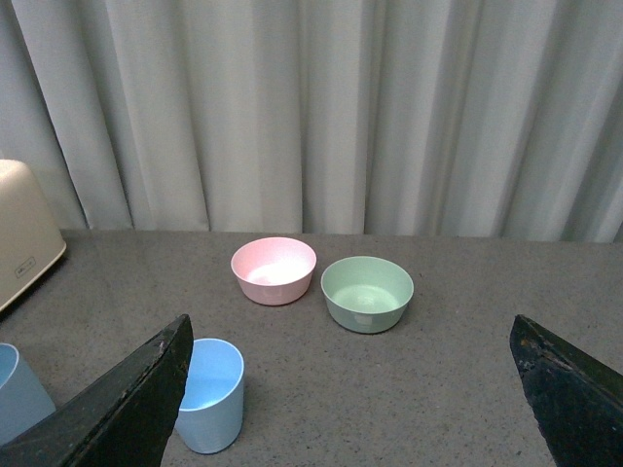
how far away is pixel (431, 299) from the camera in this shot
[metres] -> 0.546 m
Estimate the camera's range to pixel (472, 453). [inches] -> 14.0 in
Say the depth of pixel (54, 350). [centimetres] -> 46.6 cm
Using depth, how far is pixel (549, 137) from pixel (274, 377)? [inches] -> 22.9 in
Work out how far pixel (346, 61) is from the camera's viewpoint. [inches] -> 22.1 in
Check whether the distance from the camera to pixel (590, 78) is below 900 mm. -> Yes
